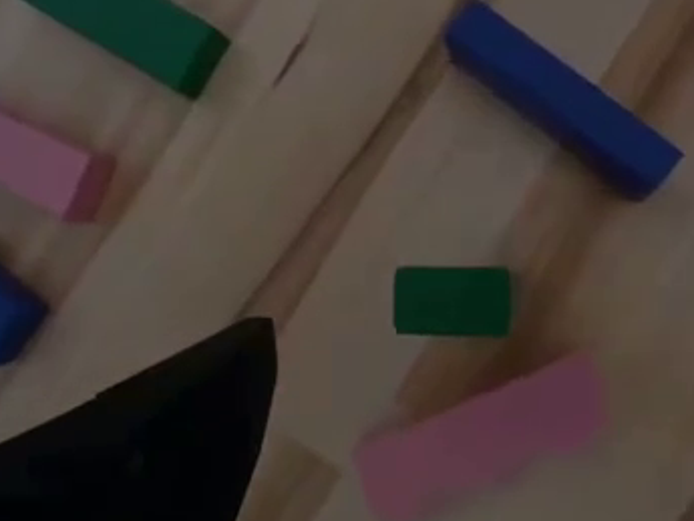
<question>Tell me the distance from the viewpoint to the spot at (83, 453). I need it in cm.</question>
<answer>It's about 6.6 cm away.</answer>
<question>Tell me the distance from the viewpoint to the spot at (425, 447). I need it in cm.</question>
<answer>It's about 20.3 cm away.</answer>
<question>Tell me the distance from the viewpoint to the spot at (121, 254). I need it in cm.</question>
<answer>It's about 24.6 cm away.</answer>
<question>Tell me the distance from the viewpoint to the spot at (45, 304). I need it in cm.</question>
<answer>It's about 25.1 cm away.</answer>
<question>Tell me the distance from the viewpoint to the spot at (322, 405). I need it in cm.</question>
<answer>It's about 22.5 cm away.</answer>
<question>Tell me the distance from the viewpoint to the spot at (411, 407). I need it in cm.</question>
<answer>It's about 21.7 cm away.</answer>
